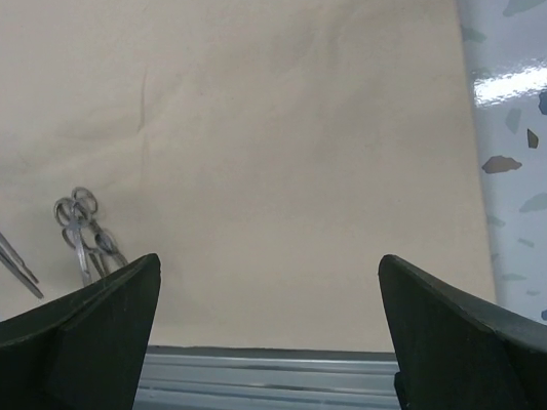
From where the picture was taken, the spot at pixel (305,199) is about 30.0 cm away.
From where the picture was taken, the spot at pixel (398,125) is about 25.1 cm away.
From where the picture was taken, the spot at pixel (157,289) is about 14.3 cm away.
From where the picture was taken, the spot at pixel (333,239) is about 31.0 cm away.
From where the picture was taken, the spot at pixel (352,306) is about 33.7 cm away.
From where the picture was taken, the spot at pixel (266,271) is about 34.9 cm away.
The camera is separated from the spot at pixel (70,168) by 36.2 cm.
The 3D distance between the spot at pixel (305,199) and the spot at pixel (70,168) comes to 21.8 cm.
